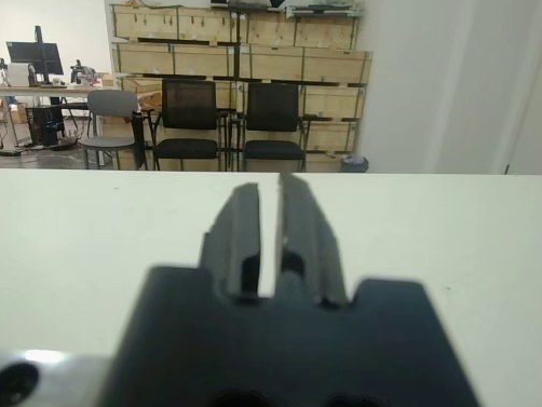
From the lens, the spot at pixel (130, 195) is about 0.52 metres away.
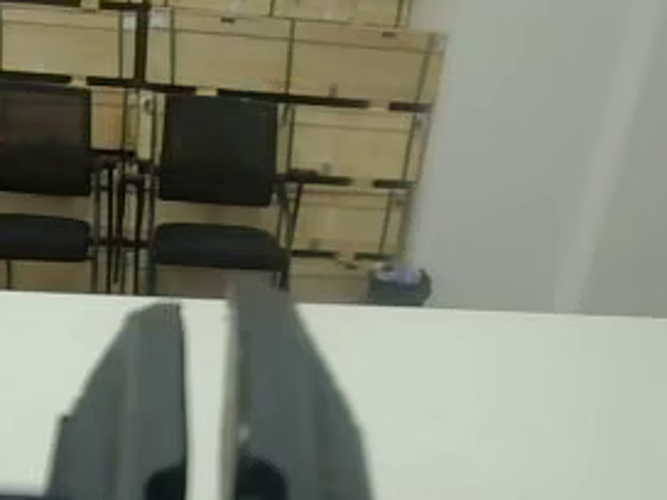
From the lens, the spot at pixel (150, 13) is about 2.71 metres away.
